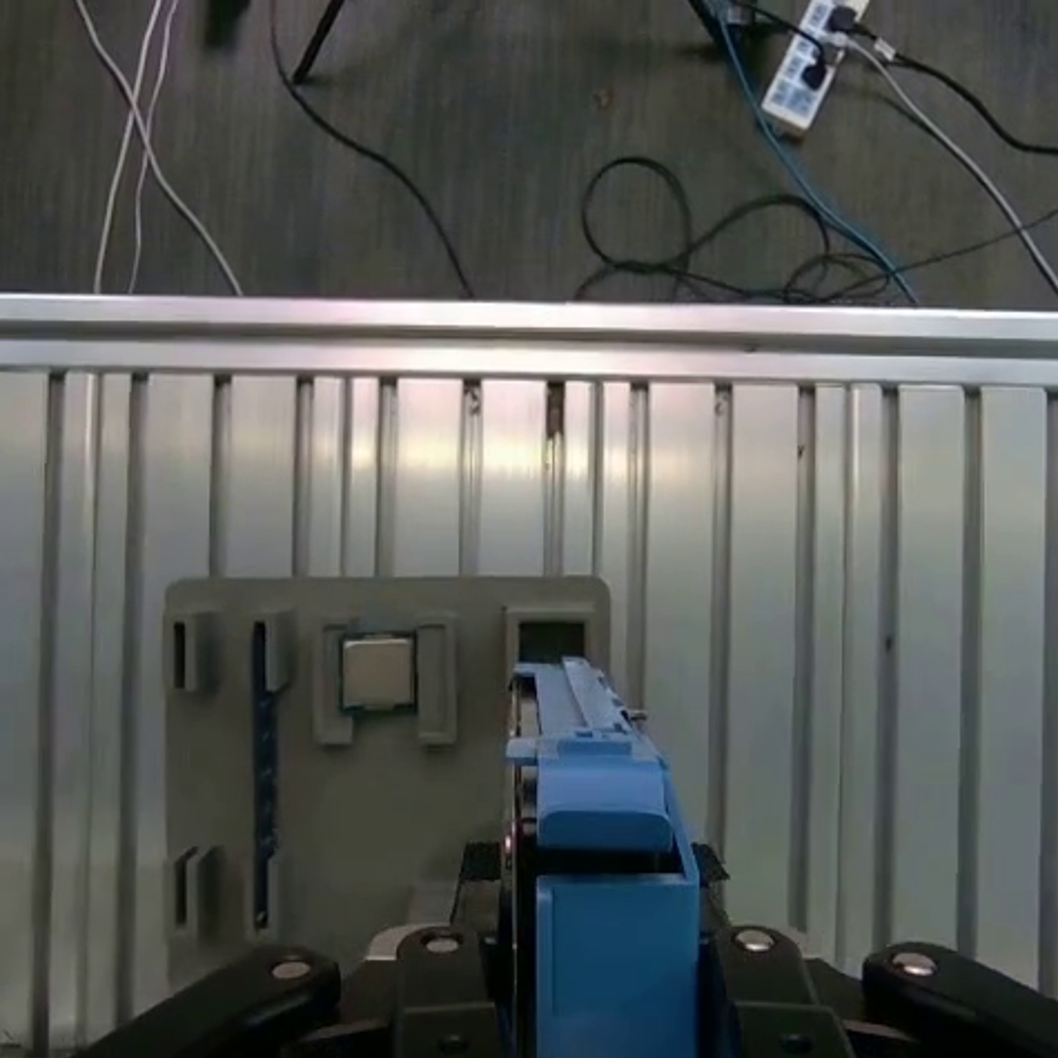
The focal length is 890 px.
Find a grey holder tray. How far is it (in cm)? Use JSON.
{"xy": [386, 609], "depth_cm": 41.0}
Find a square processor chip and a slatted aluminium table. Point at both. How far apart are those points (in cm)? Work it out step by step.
Square processor chip: at (377, 671), depth ≈ 40.2 cm
Slatted aluminium table: at (932, 671), depth ≈ 41.8 cm
Offset in the image plane ≈ 26.1 cm
Depth offset = 41.8 - 40.2 = 1.6 cm
Total distance = √(offset in the image plane² + depth offset²) = √(26.1² + 1.6²) = 26.1 cm
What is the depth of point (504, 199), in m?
1.28
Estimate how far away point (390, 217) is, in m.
1.28
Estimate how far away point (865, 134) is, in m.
1.27
